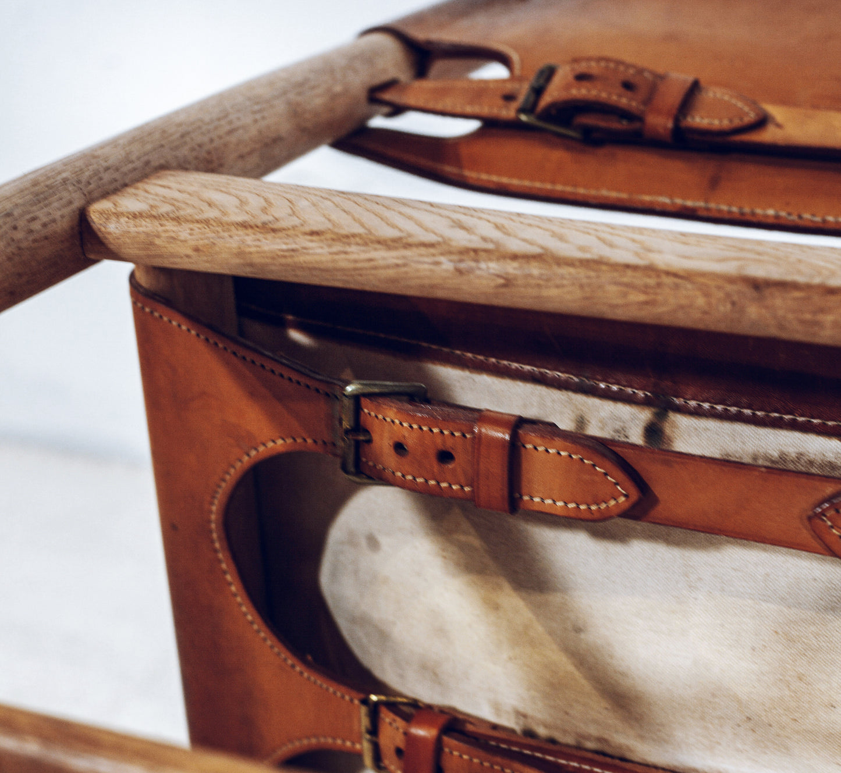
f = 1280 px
Operator: From where this photo was taken, how far away is the brass buckle at x=353, y=420 (inches)? Return JSON.
Robot: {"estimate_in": 17.9}
Operator: The surface at x=840, y=411 to the surface at x=559, y=614, how far (inches)? Return JSON.
Robot: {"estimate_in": 5.3}
Operator: Which has more distance from the camera: the leather keeper loop at x=493, y=460 or the surface at x=560, y=175? Return JSON.
Robot: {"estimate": "surface at x=560, y=175"}
Operator: Is the surface at x=840, y=411 at a shallower depth than the surface at x=559, y=614? Return JSON.
Robot: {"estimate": true}
Operator: Give me the depth of the surface at x=823, y=626. Use inches. Return JSON.
Robot: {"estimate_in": 17.8}
